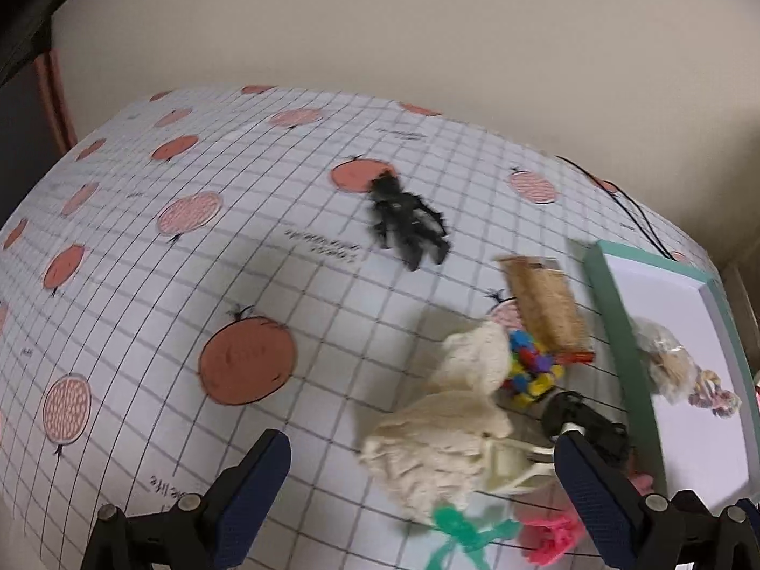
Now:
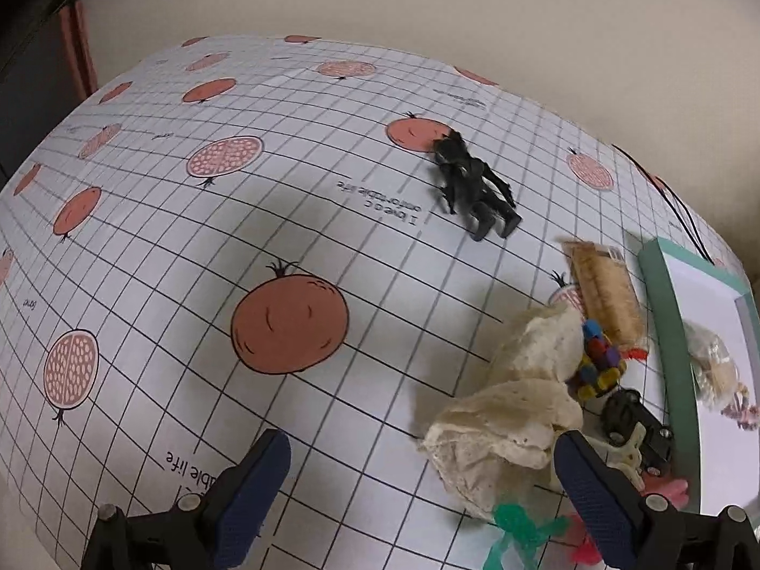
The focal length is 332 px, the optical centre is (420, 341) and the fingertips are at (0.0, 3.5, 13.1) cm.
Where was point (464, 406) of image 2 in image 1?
[392, 420]
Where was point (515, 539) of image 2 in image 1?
[459, 543]
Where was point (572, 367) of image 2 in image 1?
[497, 376]
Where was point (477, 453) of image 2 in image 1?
[408, 463]
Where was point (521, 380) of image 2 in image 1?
[441, 393]
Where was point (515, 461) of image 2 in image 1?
[441, 468]
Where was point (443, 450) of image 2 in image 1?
[380, 461]
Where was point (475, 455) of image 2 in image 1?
[406, 464]
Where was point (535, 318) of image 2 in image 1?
[452, 335]
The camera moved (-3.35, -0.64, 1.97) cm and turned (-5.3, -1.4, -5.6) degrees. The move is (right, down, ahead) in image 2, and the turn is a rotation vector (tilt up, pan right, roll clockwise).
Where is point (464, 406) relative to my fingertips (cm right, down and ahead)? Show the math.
Same point in image 1: (392, 420)
Lens distortion: small
With the camera's turn undone = (392, 420) rotated by (5.3, 1.4, 5.6) degrees = (395, 385)
Shift in x = 395 − 464 = -69 px
Pixels from centre = 395 − 420 = -25 px
Depth = (focal length × move right − pixels from centre × move ahead) ÷ shift = (332 × (-3.35) − (-25) × 1.97) ÷ (-69) = (-1112.2 − (-49.25)) ÷ (-69) = -1062.95 ÷ (-69) = 15.4 cm
Right of the camera = (x − centre x) × depth ÷ focal length = (464 − 420) × 15.4 ÷ 332 = 2.0 cm
Down from the camera = (y − centre y) × depth ÷ focal length = (406 − 341) × 15.4 ÷ 332 = 3.0 cm
From the fingertips = (right, down, depth) − fingertips = (2.0, 3.0, 15.4) − (0.0, 3.5, 13.1) = (2.0, -0.5, 2.3) cm
Is that point where the fingertips would close? no
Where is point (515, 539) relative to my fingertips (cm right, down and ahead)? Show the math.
Same point in image 1: (459, 543)
Lens distortion: too large to triangulate
Depth by eye ≈ 14.1 cm
Right of the camera ≈ 4.8 cm
Down from the camera ≈ 10.0 cm
From the fingertips = (right, down, depth) − fingertips = (4.8, 10.0, 14.1) − (0.0, 3.5, 13.1) = (4.8, 6.5, 1.0) cm
Is that point where the fingertips would close? no
